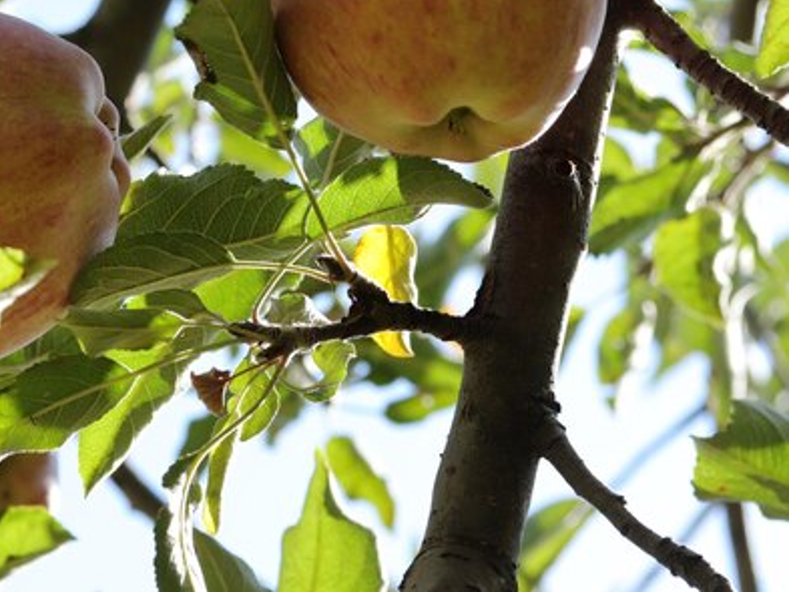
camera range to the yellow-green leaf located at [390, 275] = 58.9 centimetres
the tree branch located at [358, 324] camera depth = 53.0 centimetres
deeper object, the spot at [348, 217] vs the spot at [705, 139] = the spot at [705, 139]
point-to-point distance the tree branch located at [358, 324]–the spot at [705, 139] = 26.3 centimetres
